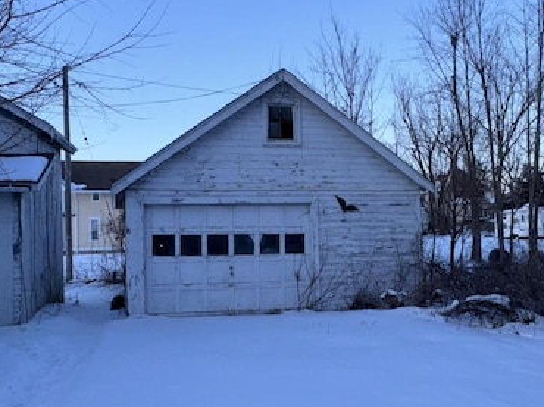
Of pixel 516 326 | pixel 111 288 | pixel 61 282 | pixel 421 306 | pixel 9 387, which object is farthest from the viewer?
pixel 111 288

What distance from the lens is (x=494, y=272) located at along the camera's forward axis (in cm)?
1209

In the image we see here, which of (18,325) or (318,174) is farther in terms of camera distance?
(318,174)

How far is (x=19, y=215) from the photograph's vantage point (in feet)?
36.6

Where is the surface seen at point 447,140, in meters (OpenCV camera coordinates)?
(7.77, -2.79, 25.78)

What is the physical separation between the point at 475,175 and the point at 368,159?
11.4 meters

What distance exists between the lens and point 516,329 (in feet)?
31.9

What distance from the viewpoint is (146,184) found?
12766 mm

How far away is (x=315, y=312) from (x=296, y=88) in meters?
5.07

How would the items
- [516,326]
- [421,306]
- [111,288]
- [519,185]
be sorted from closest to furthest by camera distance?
[516,326] < [421,306] < [111,288] < [519,185]

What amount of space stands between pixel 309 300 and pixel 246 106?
15.1 ft

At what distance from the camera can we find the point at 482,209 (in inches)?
1014

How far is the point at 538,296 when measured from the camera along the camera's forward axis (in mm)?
10456

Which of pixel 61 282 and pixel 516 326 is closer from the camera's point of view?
pixel 516 326

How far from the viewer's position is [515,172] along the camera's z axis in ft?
76.4

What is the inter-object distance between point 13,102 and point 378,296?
1021cm

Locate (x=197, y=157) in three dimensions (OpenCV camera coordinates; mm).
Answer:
(-1612, -993, 13029)

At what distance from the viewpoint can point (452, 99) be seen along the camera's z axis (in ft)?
76.7

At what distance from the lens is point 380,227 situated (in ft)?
45.0

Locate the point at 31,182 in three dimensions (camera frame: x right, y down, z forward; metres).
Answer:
(-4.30, -0.36, 10.80)

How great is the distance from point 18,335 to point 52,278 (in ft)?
15.2

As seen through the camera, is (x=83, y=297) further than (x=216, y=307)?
Yes

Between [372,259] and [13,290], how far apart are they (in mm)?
7563
